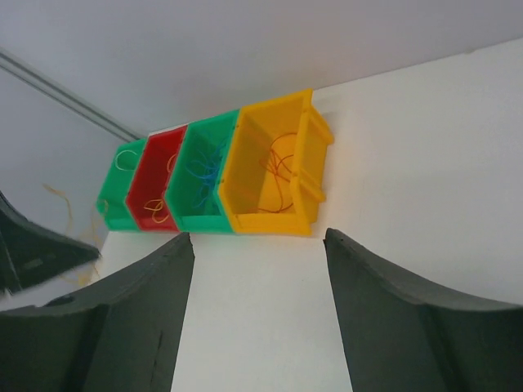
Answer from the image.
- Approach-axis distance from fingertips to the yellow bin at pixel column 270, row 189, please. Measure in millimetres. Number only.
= 231
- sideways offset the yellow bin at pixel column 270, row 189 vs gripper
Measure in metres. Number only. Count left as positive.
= -0.013
